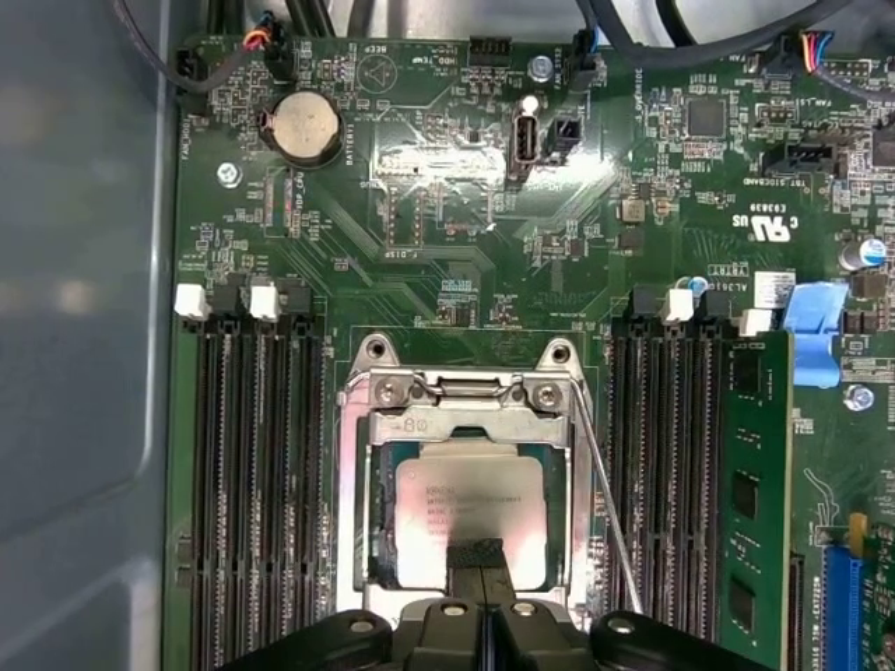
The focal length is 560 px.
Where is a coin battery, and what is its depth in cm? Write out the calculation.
Pixel: (305, 126)
Edge pixels: (285, 95), (321, 166)
Apparent span = √((321 - 285)² + (166 - 95)²) = 80 px
True span ≈ 2.3 cm
Distance from the camera = focal length × true span / apparent span = 560 × 2.3 / 80 = 16.1 cm
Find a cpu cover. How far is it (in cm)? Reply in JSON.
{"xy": [462, 417], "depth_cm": 16.2}
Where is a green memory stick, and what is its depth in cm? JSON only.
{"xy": [762, 477], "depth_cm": 14.5}
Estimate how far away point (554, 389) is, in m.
0.163
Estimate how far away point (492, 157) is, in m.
0.170
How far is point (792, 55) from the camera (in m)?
0.159
